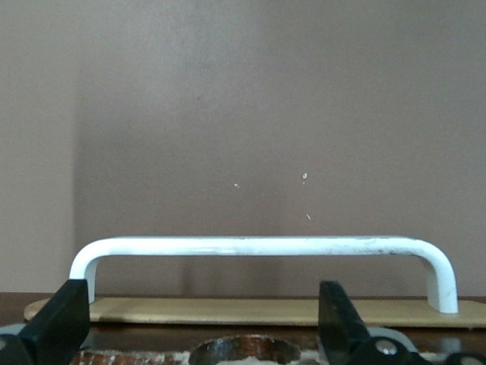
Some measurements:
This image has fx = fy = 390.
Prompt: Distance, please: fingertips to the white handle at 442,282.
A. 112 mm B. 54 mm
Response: A

